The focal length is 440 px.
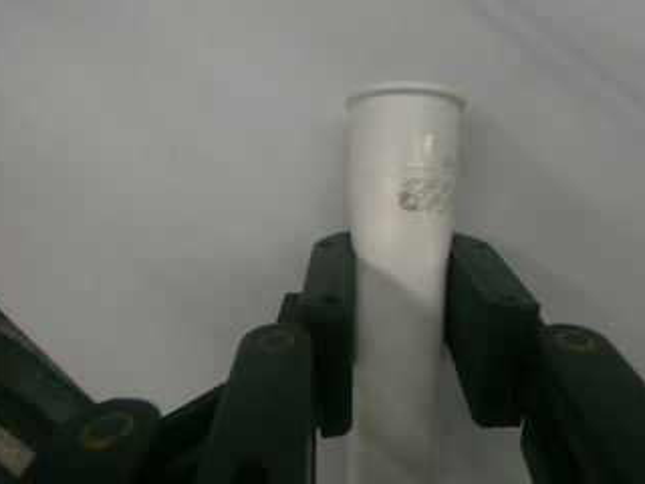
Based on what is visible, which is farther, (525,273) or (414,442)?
(525,273)

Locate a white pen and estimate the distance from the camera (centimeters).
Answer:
[406,202], 8.5 centimeters

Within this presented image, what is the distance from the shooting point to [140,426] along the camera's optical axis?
57 mm

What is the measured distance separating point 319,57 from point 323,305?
0.243ft

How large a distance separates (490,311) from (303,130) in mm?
70

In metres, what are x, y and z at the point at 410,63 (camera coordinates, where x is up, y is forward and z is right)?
(0.046, 0.110, 0.022)

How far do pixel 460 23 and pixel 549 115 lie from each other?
0.032m

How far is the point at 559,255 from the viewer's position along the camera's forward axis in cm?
10.5

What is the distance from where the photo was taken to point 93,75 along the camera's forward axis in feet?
0.407

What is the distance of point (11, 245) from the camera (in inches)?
5.07

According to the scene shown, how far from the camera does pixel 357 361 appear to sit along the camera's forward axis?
7.7 centimetres

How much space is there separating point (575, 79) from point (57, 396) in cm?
19.5

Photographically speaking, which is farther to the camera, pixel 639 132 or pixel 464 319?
pixel 639 132

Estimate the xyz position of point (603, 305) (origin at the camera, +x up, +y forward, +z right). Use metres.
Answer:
(-0.016, 0.103, 0.069)

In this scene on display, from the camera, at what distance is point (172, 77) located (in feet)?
0.395

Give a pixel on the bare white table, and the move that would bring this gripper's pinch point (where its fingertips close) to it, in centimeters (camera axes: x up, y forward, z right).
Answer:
(123, 122), offset (3.9, 1.1, -7.0)

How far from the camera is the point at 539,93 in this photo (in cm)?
10.5

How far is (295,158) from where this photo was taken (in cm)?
11.5
